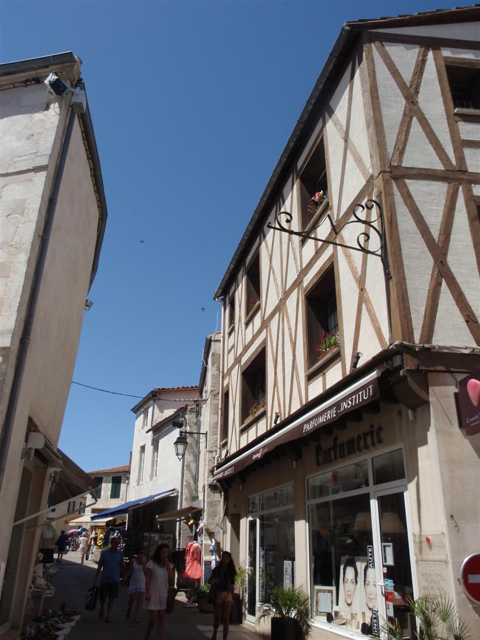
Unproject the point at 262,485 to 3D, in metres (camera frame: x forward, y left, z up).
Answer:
(10.02, -0.43, -3.14)

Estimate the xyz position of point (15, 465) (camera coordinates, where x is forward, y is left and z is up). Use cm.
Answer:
(539, 229, -148)

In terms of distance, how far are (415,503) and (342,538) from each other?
1.98m

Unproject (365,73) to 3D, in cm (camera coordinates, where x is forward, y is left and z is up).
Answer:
(700, -167, 327)

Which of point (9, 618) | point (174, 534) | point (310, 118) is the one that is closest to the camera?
point (9, 618)

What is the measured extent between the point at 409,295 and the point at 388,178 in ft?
4.98

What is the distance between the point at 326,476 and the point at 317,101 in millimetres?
5816

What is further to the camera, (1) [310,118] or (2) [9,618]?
(1) [310,118]

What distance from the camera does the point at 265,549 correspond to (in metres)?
9.65

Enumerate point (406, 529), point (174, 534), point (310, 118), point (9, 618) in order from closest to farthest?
point (406, 529)
point (9, 618)
point (310, 118)
point (174, 534)

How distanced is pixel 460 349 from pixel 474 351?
145 millimetres

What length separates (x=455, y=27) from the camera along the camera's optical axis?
7.40 m

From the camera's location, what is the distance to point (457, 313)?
18.5ft

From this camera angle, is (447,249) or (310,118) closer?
(447,249)

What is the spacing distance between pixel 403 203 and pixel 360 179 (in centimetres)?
100

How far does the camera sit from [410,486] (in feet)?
16.9

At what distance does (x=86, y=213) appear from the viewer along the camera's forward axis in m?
8.53

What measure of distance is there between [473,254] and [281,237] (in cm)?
464

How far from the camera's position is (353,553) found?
6.39 m

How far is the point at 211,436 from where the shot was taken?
14.9 metres

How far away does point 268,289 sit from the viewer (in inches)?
418

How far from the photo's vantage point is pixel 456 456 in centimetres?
486

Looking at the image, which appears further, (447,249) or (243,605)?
(243,605)
